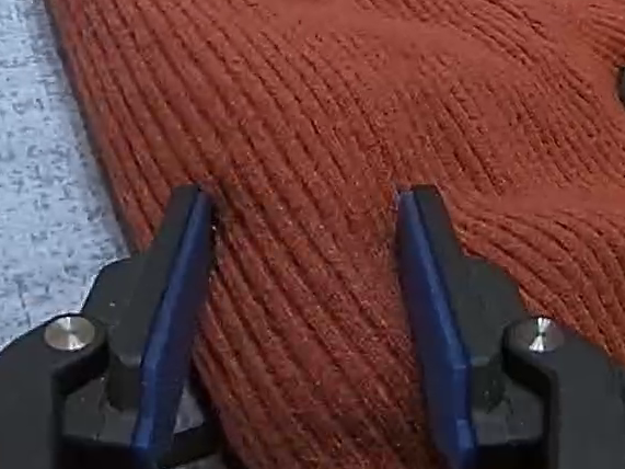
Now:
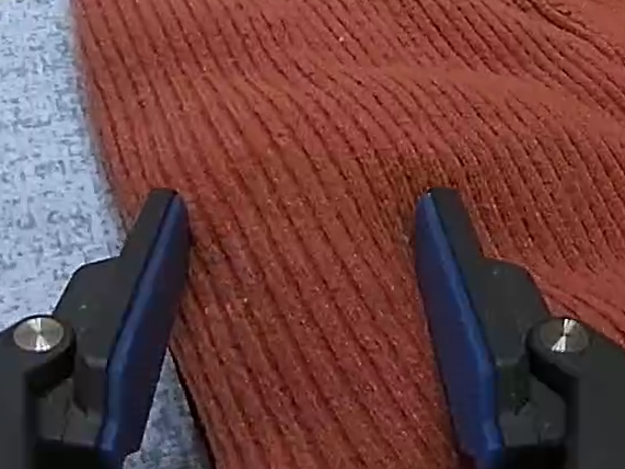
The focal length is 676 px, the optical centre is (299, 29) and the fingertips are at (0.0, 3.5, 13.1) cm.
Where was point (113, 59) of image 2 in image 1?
out of view
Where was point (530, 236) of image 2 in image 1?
[461, 167]
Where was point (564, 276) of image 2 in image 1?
[495, 201]
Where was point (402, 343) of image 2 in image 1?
[363, 261]
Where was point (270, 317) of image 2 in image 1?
[241, 236]
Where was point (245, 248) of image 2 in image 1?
[211, 173]
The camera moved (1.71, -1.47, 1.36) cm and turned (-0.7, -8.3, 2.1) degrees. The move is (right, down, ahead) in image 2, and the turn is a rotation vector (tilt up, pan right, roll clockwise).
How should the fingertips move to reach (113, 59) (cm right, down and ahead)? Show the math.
In image 1: out of view, so can't triangulate
Estimated depth: about 15.8 cm
Right of the camera: about -4.5 cm
Down from the camera: about 0.7 cm
From the fingertips = (right, down, depth) - fingertips = (-4.5, 0.7, 15.8) - (0.0, 3.5, 13.1) = (-4.5, -2.8, 2.7) cm
Between the fingers? no
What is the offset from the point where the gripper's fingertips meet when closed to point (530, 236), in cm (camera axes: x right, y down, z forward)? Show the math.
In image 1: (461, 167)
Lens distortion: too large to triangulate
Estimated depth: about 13.1 cm
Right of the camera: about 4.8 cm
Down from the camera: about 4.3 cm
From the fingertips = (right, down, depth) - fingertips = (4.8, 4.3, 13.1) - (0.0, 3.5, 13.1) = (4.8, 0.8, 0.0) cm
Between the fingers? maybe
